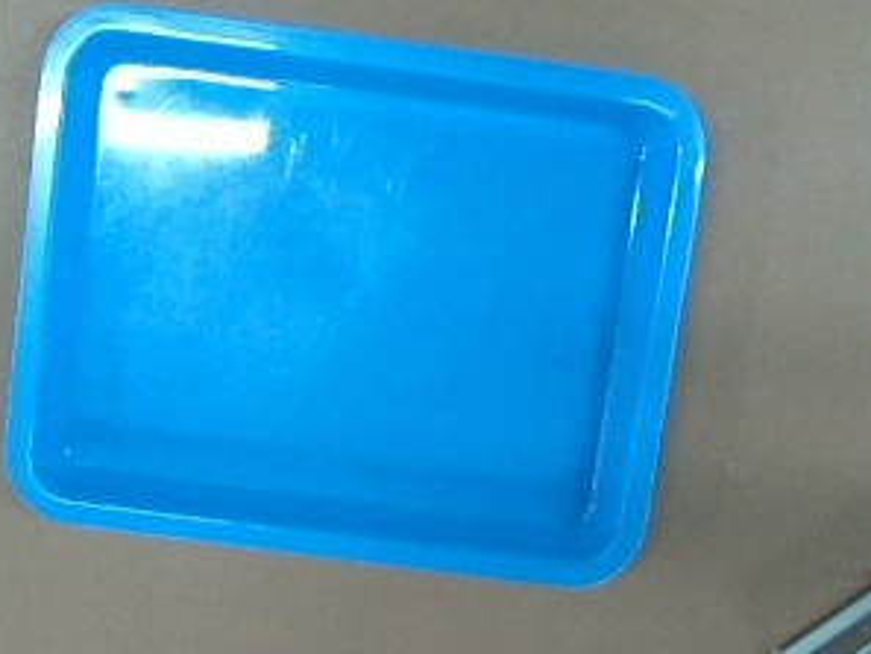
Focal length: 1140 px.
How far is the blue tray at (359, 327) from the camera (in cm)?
58.0
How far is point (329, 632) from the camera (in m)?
0.628
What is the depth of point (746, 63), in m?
0.595
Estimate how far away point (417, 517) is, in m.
0.611
